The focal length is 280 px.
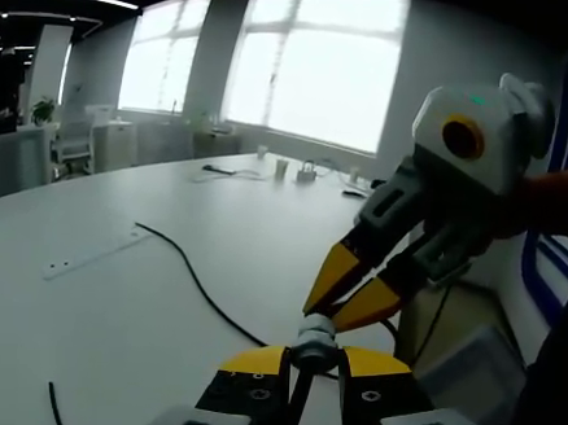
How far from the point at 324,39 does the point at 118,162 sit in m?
2.853

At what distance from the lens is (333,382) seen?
31.9 centimetres

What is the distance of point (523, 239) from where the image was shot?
5.461 ft

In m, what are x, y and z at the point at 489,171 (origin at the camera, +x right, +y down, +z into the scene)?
(0.114, -0.025, 0.121)

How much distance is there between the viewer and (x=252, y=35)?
2.612 meters

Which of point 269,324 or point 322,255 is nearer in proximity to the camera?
point 269,324

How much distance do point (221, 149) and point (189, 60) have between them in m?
1.567

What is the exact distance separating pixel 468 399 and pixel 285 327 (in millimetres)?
299

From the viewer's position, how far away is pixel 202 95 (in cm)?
298.4

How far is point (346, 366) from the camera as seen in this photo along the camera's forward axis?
3.55 inches

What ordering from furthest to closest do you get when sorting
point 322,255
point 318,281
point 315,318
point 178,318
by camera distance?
point 322,255 > point 178,318 > point 318,281 > point 315,318

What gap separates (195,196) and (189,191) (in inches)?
2.72

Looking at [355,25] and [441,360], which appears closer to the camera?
[441,360]

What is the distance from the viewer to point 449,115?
0.412 ft

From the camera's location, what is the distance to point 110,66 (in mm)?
3915

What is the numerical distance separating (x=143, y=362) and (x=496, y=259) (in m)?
2.746

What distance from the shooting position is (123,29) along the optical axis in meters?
3.659

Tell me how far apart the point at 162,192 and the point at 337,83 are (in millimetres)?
2021

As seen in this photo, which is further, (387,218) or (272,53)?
(272,53)

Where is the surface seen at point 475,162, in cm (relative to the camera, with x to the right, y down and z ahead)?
(10.7, -3.0, 12.6)

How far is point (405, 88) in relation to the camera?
6.605 ft

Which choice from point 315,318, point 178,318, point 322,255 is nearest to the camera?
point 315,318

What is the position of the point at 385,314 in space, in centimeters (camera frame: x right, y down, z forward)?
(5.5, 5.6, 13.7)
